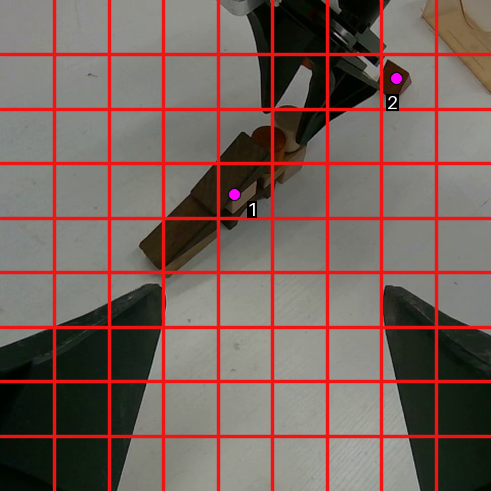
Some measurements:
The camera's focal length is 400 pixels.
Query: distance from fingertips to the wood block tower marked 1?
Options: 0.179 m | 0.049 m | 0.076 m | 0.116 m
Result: 0.179 m
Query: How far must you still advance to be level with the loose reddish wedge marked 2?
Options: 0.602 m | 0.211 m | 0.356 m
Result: 0.356 m
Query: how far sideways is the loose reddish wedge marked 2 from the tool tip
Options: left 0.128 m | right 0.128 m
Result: right 0.128 m
